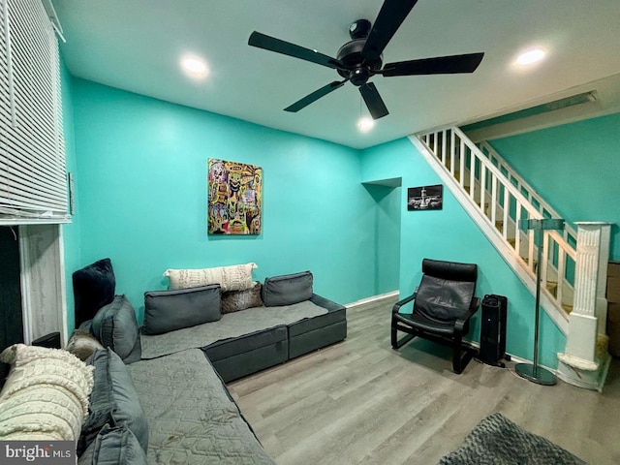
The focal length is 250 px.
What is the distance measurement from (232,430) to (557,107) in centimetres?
432

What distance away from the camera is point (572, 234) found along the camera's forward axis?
2.89 meters

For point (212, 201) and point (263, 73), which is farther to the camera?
point (212, 201)

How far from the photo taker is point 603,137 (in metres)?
2.85

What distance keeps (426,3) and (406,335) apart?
331 cm

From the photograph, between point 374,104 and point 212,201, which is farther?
point 212,201

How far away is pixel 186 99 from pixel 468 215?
3528 millimetres

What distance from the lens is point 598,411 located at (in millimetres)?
1927

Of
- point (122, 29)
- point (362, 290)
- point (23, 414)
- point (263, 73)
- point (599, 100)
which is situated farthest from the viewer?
point (362, 290)

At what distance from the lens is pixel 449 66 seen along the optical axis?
4.68ft

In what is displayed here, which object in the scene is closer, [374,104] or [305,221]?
[374,104]

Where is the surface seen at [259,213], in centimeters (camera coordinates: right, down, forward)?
(-67, -25, 324)

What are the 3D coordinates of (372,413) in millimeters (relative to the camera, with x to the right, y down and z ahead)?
(491, 1420, 1926)

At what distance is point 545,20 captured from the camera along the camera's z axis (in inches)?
59.9

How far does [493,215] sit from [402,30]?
2314mm

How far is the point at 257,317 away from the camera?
271 cm

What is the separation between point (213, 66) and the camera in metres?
2.00

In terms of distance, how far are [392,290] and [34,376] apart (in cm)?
500

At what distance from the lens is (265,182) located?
331 cm

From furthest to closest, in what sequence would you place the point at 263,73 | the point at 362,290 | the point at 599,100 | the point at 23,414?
1. the point at 362,290
2. the point at 599,100
3. the point at 263,73
4. the point at 23,414

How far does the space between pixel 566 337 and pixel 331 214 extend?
2.99 meters

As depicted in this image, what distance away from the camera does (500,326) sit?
2.64m

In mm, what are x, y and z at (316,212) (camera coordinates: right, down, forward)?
(99, -311, 3842)
